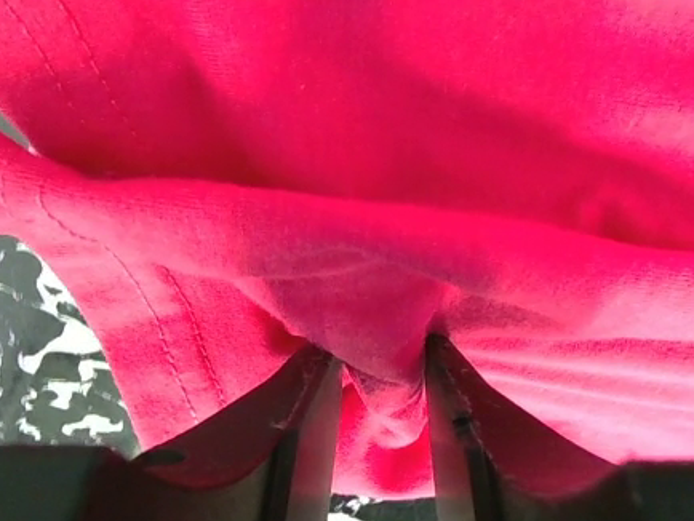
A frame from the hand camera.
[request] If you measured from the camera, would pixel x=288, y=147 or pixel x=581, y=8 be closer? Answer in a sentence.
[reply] Pixel x=581, y=8 is closer.
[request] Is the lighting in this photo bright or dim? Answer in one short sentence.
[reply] The lighting is bright, with some soft shadows.
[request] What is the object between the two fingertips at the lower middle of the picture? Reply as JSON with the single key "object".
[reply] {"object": "a bunched fold of pinkish-red fabric"}
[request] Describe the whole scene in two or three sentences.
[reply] A gripper with two dark fingers is pinching a fold of bright pinkish-red fabric with stitched lines near its edge. The fabric fills most of the view and lies over a dark surface with irregular white patches.
